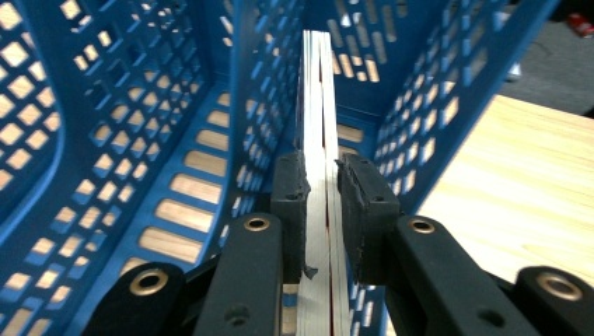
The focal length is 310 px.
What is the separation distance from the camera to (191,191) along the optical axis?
0.24 m

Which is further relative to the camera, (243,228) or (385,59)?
(385,59)

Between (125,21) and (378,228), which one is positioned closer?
(378,228)

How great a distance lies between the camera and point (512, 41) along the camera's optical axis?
0.09m

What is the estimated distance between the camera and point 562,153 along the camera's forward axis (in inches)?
11.49

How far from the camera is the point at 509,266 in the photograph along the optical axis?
23.1cm

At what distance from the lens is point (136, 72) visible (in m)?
0.18

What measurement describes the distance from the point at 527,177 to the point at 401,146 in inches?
6.81

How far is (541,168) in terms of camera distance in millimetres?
281

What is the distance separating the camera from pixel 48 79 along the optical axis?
12.6 centimetres

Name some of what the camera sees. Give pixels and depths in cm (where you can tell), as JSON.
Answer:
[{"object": "perforated rack", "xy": [105, 105], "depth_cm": 16.3}, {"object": "thin white-edged book", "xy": [318, 105]}]

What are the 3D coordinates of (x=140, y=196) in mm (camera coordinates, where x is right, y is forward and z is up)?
(-116, 226, -22)

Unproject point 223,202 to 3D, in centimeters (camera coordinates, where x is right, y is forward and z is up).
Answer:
(-3.4, 14.0, -1.6)

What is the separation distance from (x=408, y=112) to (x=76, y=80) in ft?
0.58

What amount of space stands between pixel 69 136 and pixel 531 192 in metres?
0.34

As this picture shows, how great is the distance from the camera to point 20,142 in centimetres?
20.9

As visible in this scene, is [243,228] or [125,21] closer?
[243,228]

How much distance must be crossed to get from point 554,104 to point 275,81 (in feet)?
4.71
